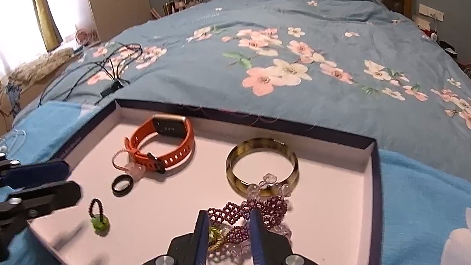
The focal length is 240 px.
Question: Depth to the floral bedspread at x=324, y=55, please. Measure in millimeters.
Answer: 597 mm

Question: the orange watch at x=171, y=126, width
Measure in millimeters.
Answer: 65 mm

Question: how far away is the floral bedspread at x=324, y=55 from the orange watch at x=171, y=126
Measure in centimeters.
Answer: 55.5 cm

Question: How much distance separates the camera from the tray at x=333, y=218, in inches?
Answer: 6.4 in

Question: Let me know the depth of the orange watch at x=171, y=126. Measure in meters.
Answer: 0.237 m

